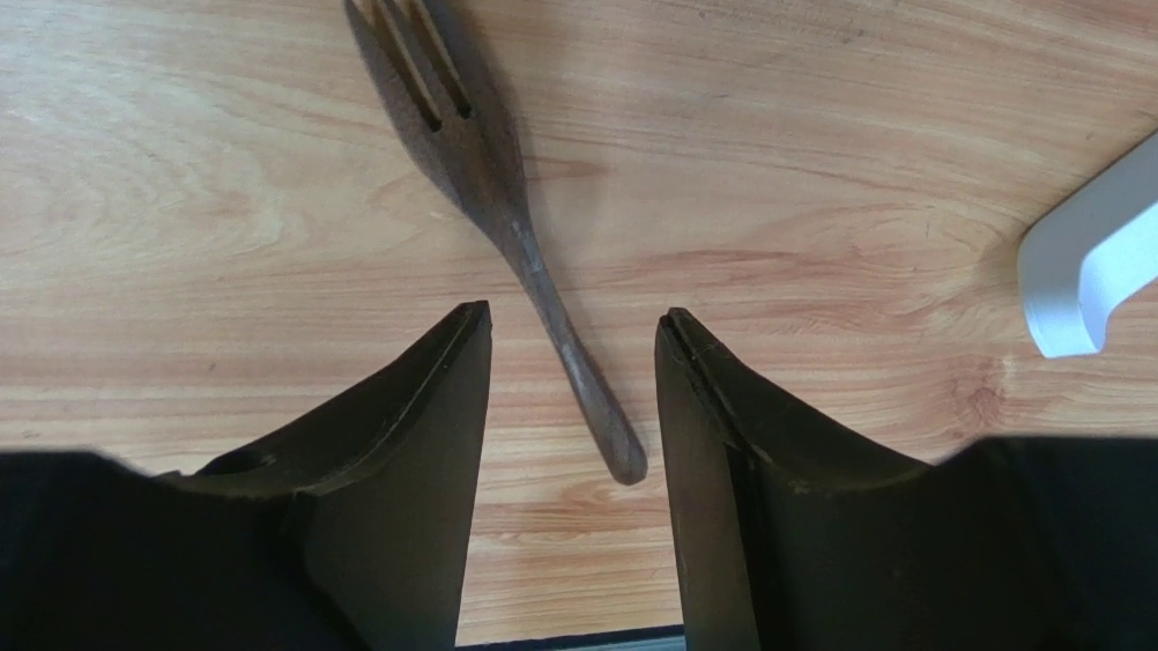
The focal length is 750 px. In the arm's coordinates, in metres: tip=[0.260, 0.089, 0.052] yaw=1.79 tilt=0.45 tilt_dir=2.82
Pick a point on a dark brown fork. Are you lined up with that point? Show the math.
Dark brown fork: pixel (451, 120)
Going straight down, the gripper lands at: (534, 232)
Offset right in the image ≈ -0.018 m
Offset up in the image ≈ 0.031 m
Image right, in the arm's axes = (cos(yaw), sin(yaw)) = (cos(1.79), sin(1.79)) = (-0.217, 0.976)
Image up, in the arm's axes = (-sin(yaw), cos(yaw)) = (-0.976, -0.217)
Move = offset right · image right + offset up · image up = -0.018 · (-0.217, 0.976) + 0.031 · (-0.976, -0.217) = (-0.026, -0.024) m
Target = tip + move = (0.260, 0.089) + (-0.026, -0.024) = (0.234, 0.065) m
Distance to move = √((-0.026)² + (-0.024)²) = 0.035 m
Lined up (within 0.02 m)? 0.035 ≥ 0.02, so no
